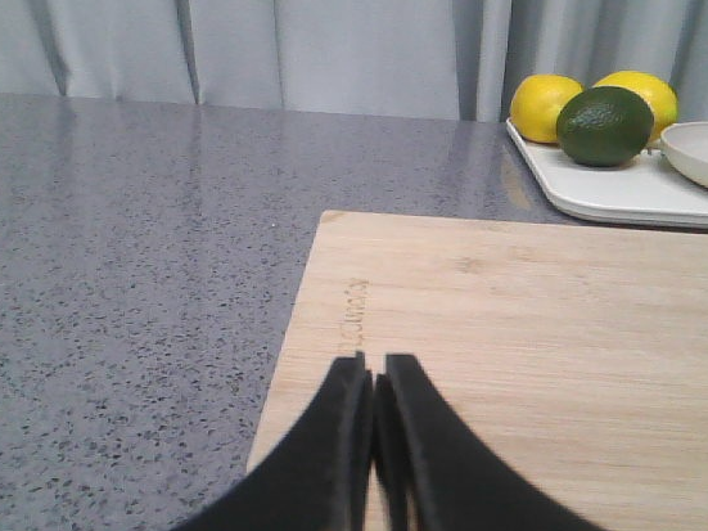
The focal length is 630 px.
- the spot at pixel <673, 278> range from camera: 31.7 centimeters.
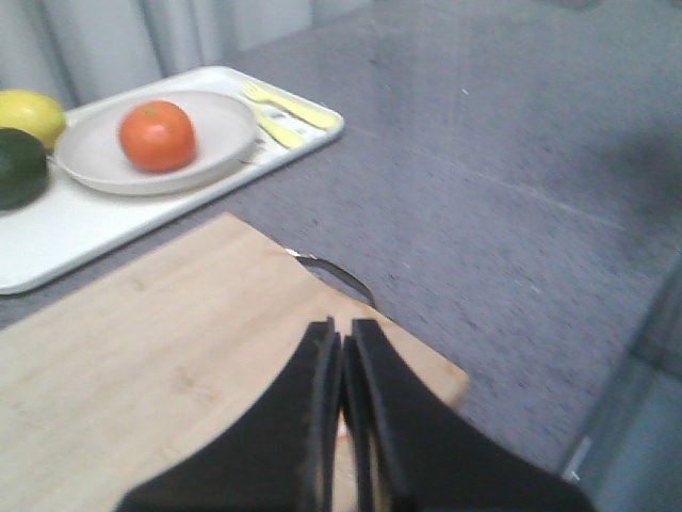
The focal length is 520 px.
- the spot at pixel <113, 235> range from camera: 43.0 centimeters.
